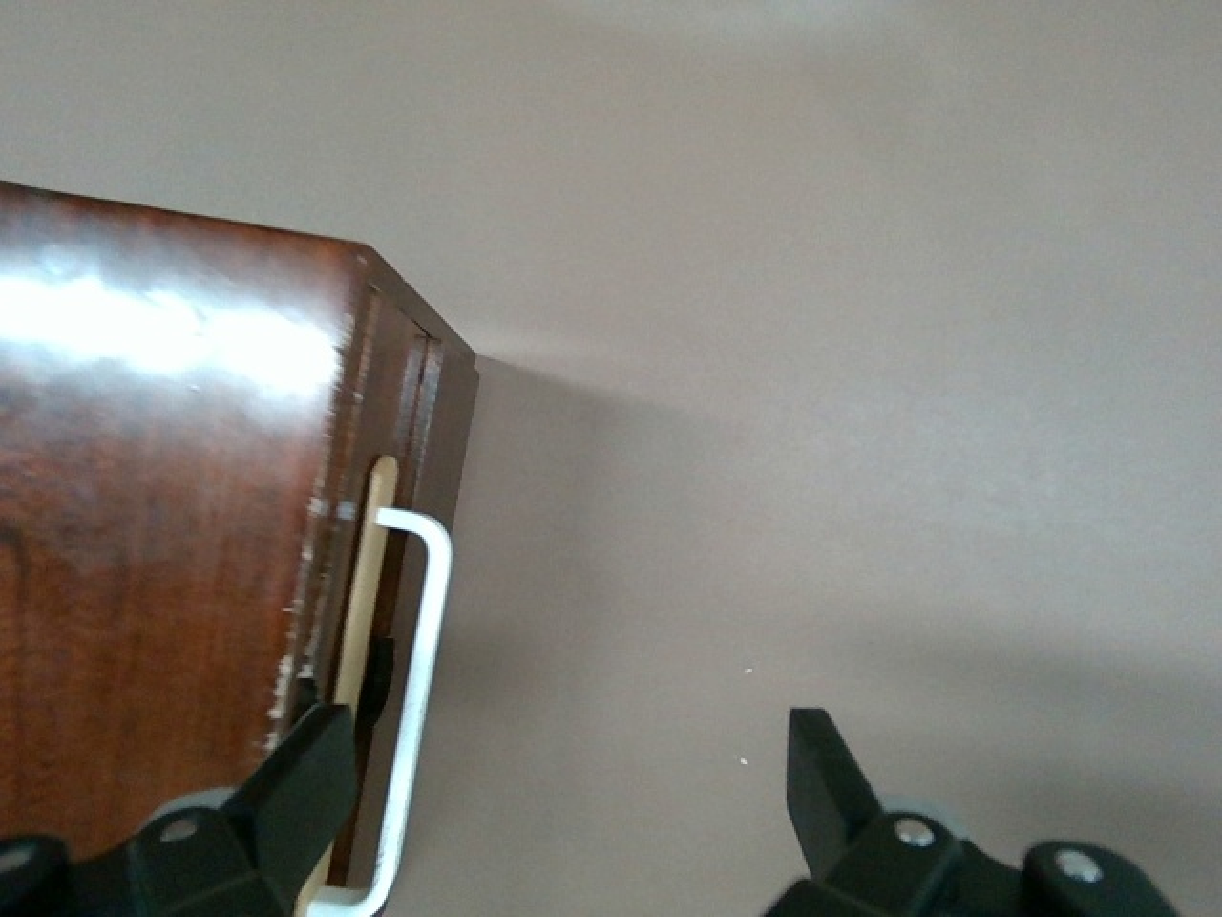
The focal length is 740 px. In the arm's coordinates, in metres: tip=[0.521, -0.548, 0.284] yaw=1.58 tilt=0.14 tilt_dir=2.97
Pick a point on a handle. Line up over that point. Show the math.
Handle: at (422, 663)
Going straight down, the gripper lands at: (590, 590)
Gap right in the picture ≈ -0.065 m
Gap up in the picture ≈ -0.009 m
Picture right, in the arm's axes = (cos(yaw), sin(yaw)) = (cos(1.58), sin(1.58)) = (-0.009, 1.000)
Picture up, in the arm's axes = (-sin(yaw), cos(yaw)) = (-1.000, -0.009)
Move = gap right · picture right + gap up · picture up = -0.065 · (-0.009, 1.000) + (-0.009) · (-1.000, -0.009) = (0.010, -0.065) m
Target = tip + move = (0.521, -0.548) + (0.010, -0.065) = (0.531, -0.613) m
Length of the move = √(0.010² + (-0.065)²) = 0.066 m
Lined up before moving (within 0.02 m)? 0.066 ≥ 0.02, so no
